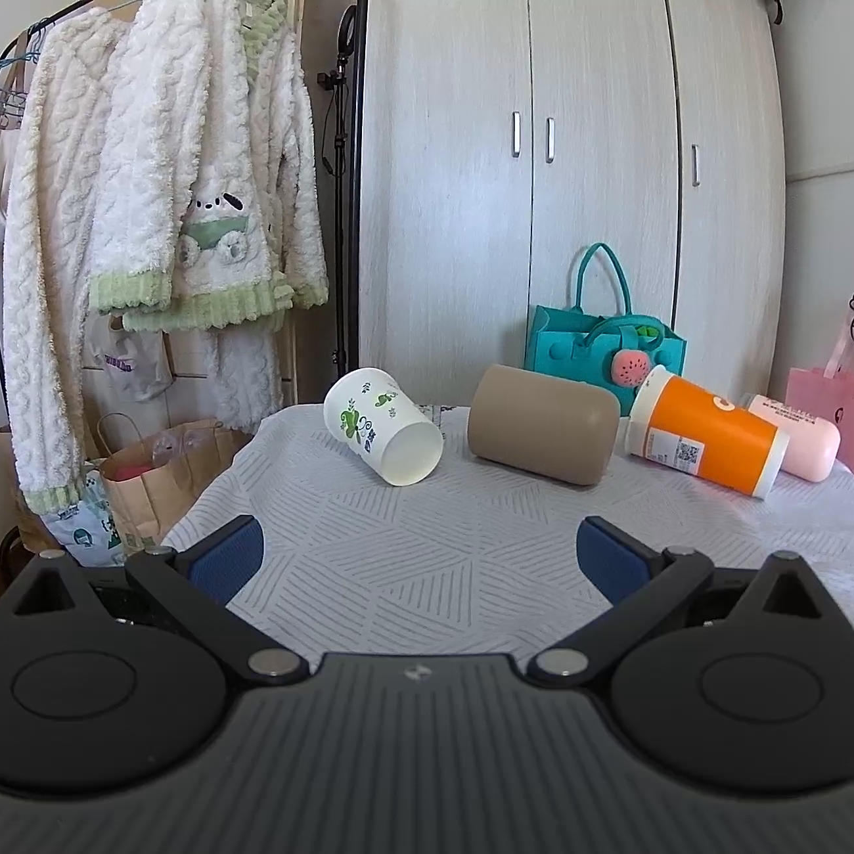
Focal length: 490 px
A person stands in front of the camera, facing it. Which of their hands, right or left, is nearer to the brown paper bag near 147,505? right
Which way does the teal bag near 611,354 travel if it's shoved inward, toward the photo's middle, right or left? left
